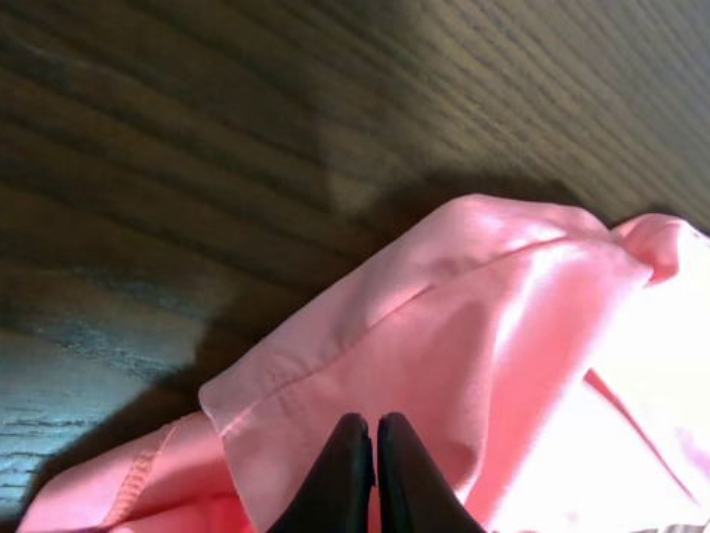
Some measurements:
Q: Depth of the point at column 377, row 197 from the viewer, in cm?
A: 13.2 centimetres
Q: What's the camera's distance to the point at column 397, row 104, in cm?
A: 12.8 centimetres
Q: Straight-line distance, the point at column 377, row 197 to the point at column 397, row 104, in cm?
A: 2.5 centimetres
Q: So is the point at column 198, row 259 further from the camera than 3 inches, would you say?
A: Yes
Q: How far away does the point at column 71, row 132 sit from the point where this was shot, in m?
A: 0.094 metres
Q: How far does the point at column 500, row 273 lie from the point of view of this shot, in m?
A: 0.133 metres
